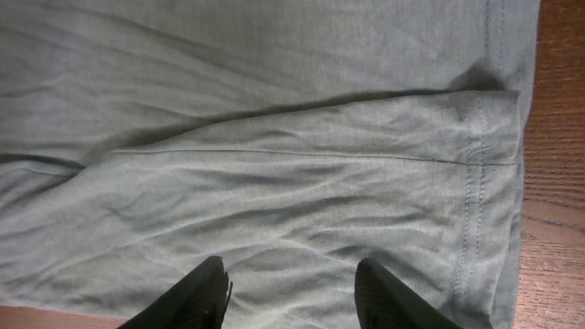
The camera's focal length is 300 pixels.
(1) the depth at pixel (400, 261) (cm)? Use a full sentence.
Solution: Pixel (400, 261) has a depth from the camera of 17.1 cm.
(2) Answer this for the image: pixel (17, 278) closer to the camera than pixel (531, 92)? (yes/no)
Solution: No
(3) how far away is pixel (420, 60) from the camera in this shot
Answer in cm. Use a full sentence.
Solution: The camera's distance to pixel (420, 60) comes out to 14.8 cm.
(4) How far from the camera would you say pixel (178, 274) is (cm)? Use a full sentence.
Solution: Along the camera's viewing axis, pixel (178, 274) is 21.5 cm out.
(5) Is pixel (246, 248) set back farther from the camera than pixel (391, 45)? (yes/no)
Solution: Yes
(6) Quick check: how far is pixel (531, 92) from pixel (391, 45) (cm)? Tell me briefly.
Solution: Straight-line distance, pixel (531, 92) to pixel (391, 45): 6.9 cm.
